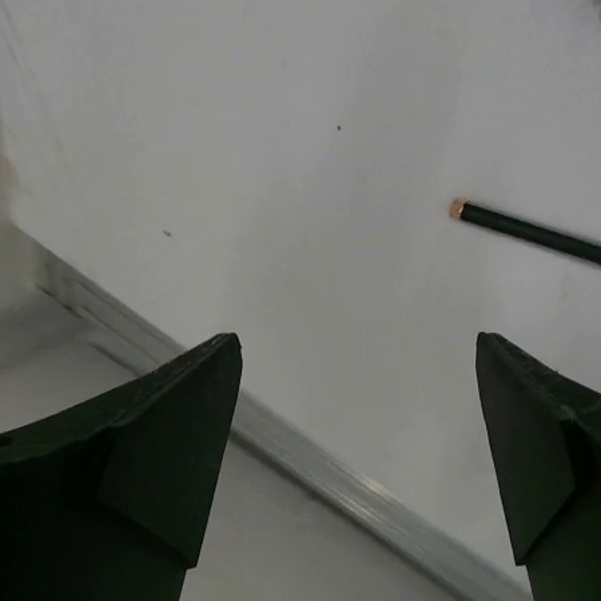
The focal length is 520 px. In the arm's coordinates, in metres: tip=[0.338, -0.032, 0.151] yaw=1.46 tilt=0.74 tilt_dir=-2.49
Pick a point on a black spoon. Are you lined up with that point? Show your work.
Black spoon: pixel (585, 249)
Spot straight below the gripper: (510, 233)
Error right in the image ≈ 0.035 m
Error up in the image ≈ -0.002 m
Image right, in the arm's axes = (cos(yaw), sin(yaw)) = (cos(1.46), sin(1.46)) = (0.111, 0.994)
Image up, in the arm's axes = (-sin(yaw), cos(yaw)) = (-0.994, 0.111)
Move = error right * image right + error up * image up = 0.035 * (0.111, 0.994) + (-0.002) * (-0.994, 0.111) = (0.006, 0.035) m
Goal = tip + move = (0.338, -0.032) + (0.006, 0.035) = (0.344, 0.003) m
Distance to move = sqrt(0.006^2 + 0.035^2) = 0.036 m
Lined up (within 0.02 m)? 0.036 >= 0.02, so no
